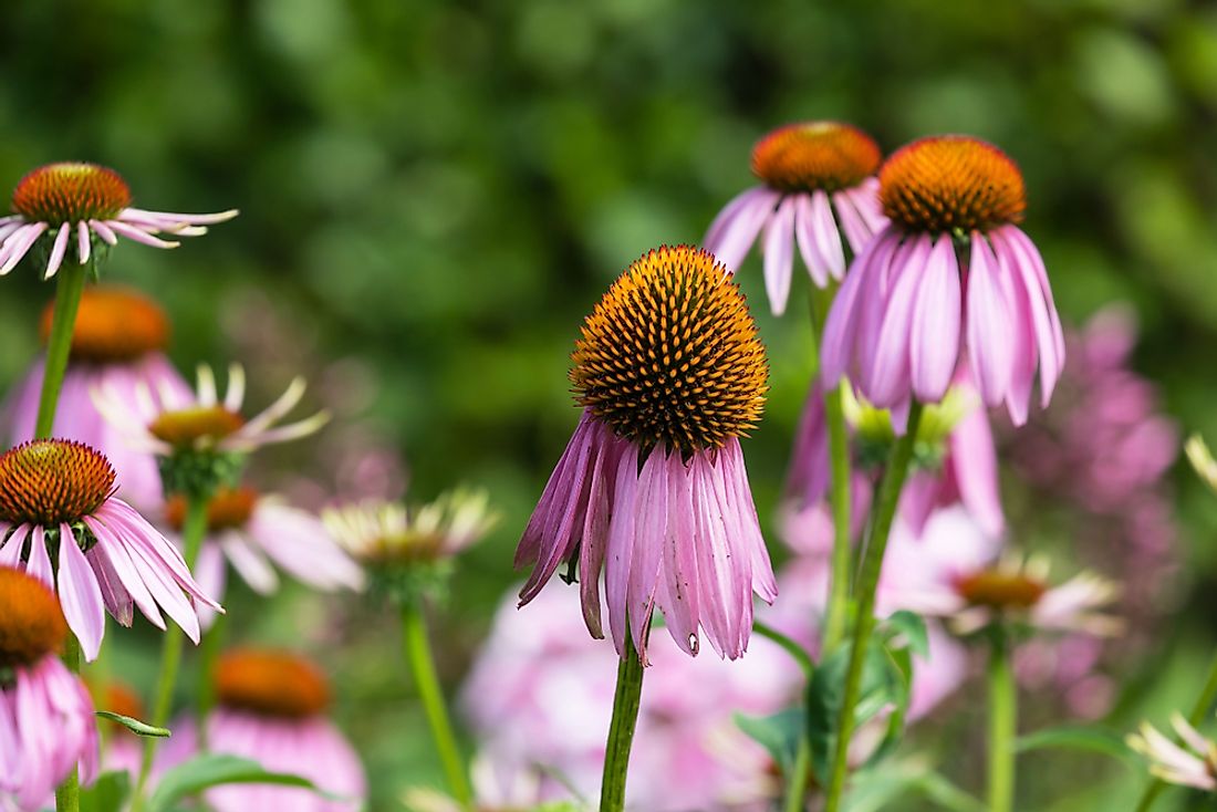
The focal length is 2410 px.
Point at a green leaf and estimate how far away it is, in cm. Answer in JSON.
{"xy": [1075, 741], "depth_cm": 58.5}
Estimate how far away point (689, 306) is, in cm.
47.1
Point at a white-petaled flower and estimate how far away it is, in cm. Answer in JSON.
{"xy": [205, 418], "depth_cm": 63.9}
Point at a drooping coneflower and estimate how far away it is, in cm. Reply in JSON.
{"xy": [662, 461], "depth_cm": 46.0}
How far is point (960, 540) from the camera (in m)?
0.77
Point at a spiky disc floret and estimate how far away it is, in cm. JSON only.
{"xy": [673, 353], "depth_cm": 46.9}
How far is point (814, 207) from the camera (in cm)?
59.1
